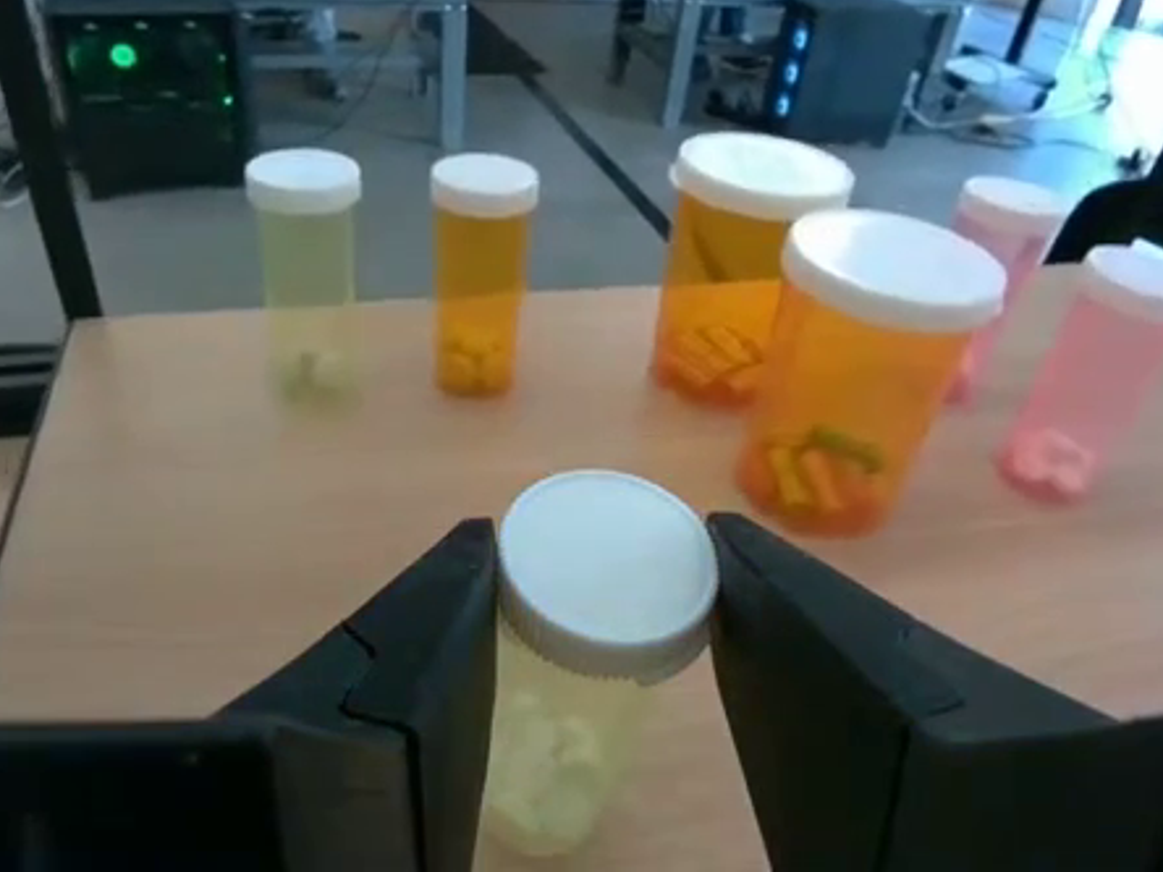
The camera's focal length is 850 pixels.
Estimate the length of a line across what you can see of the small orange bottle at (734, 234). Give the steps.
True size ~ 7.3 cm
Edges: (663, 383), (780, 140)
Size in the image = sqrt((780 - 663)**2 + (383 - 140)**2) = 270 px
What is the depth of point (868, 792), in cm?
6.4
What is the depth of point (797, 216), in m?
0.203
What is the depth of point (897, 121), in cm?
326.0
